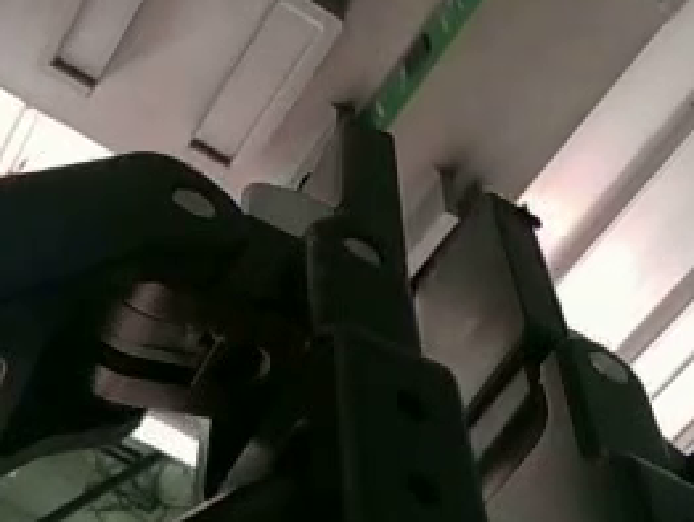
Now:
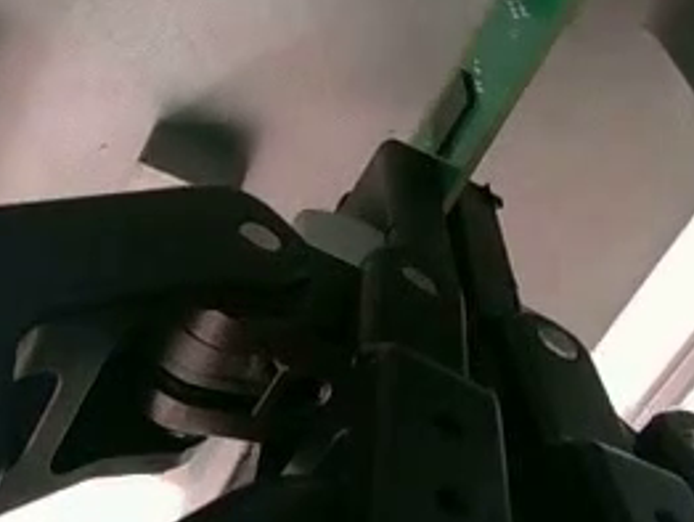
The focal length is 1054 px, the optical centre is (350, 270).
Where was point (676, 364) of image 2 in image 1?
[597, 183]
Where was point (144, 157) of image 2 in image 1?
out of view
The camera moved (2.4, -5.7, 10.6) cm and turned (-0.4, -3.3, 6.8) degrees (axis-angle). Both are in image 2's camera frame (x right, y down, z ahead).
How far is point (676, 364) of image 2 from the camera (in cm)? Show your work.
Match in image 1: (597, 183)
Lens distortion: small
Corrected for the turn = (597, 183) rotated by (0.4, 3.3, -6.8) degrees = (649, 142)
Parallax in y = 142 − 364 = -222 px
Pixels from centre = 142 − 270 = -128 px
Depth = (focal length × move down − pixels from centre × move ahead) ÷ parallax = (1054 × (-5.7) − (-128) × 10.6) ÷ (-222) = (-6007.8 − (-1356.8)) ÷ (-222) = -4651 ÷ (-222) = 21.0 cm
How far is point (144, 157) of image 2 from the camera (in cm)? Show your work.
Match in image 1: out of view, so can't triangulate
Depth ≈ 16.9 cm
